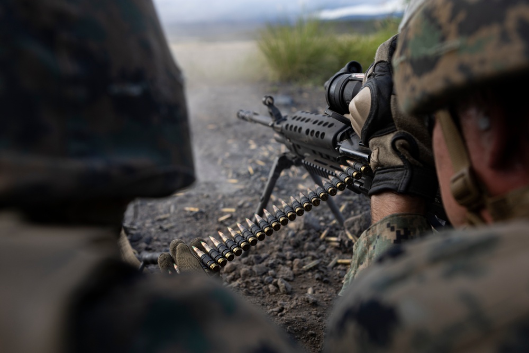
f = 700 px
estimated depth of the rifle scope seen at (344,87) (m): 0.872
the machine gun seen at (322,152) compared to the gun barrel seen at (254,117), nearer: machine gun
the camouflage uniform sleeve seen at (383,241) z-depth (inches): 29.2
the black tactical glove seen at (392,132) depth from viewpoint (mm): 779
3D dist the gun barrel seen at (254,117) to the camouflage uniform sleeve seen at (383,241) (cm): 46.0
